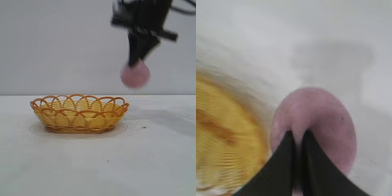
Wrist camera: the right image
> Would you say the point at <213, 161> lies more than 7 in from where the camera is?
yes
> Camera-to-point at <389, 169> range?
9.0 in
> Is the basket at <209, 135> more than 16 in from where the picture was taken?
no
> Work out how far the point at <210, 40> is from the camera's viewpoint.
9.6 in
> Is the gap between the camera and the point at <378, 16> smaller than 11 in?
yes
> Give me the range from the camera to the point at <213, 160>.
9.8 in
> How far off is the point at <260, 47> from whoever took this picture?
9.3 in
> Say the depth of the point at <243, 19>.
9.2 in
